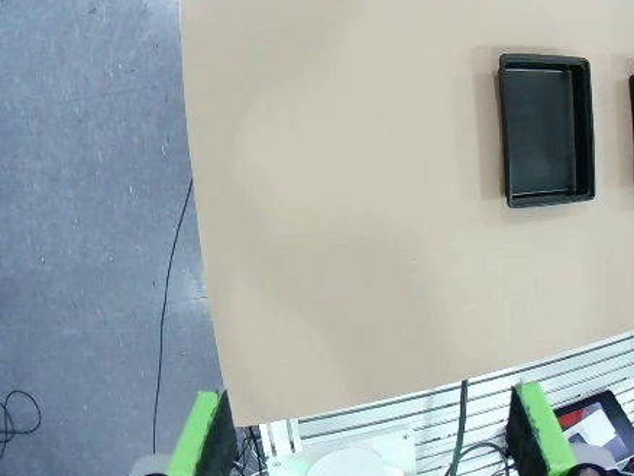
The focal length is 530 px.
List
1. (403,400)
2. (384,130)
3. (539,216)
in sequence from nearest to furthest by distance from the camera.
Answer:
(384,130) → (539,216) → (403,400)

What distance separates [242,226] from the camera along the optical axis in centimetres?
56.7

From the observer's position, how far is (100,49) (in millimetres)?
1304

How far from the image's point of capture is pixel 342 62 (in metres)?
0.562

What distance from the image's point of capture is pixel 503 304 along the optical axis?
2.124ft

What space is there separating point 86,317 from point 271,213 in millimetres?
1072

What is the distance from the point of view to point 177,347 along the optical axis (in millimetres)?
1468

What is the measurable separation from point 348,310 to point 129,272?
98.8 centimetres

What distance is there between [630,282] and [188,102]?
66.5 centimetres

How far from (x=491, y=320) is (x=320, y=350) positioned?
22.7cm

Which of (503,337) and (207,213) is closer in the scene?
(207,213)

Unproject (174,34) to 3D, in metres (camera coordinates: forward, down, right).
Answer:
(1.337, -0.559, -0.403)

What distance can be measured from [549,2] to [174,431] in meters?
1.492

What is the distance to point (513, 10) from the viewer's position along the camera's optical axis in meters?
0.592

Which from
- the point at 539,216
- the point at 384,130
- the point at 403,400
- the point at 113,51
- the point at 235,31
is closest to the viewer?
the point at 235,31

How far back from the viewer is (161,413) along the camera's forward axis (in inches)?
58.68

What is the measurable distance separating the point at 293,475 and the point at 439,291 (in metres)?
0.385

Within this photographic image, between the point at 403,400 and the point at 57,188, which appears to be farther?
the point at 57,188

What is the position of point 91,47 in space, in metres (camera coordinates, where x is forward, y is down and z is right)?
(1.296, -0.523, -0.635)

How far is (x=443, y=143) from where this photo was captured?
0.599 m

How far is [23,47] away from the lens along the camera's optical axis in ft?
4.111

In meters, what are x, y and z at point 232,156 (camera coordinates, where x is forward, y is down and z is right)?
(0.554, -0.087, -0.092)

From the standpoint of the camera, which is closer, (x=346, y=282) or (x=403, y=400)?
(x=346, y=282)
